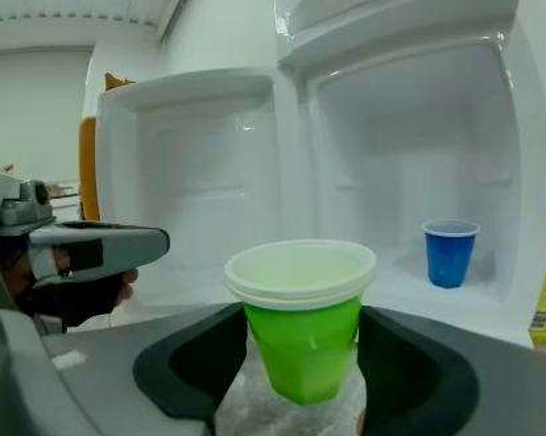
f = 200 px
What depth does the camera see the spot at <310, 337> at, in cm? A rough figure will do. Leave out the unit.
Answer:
7
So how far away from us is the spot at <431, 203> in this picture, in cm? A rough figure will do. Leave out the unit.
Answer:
27
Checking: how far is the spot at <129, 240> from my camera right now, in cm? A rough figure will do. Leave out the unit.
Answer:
13
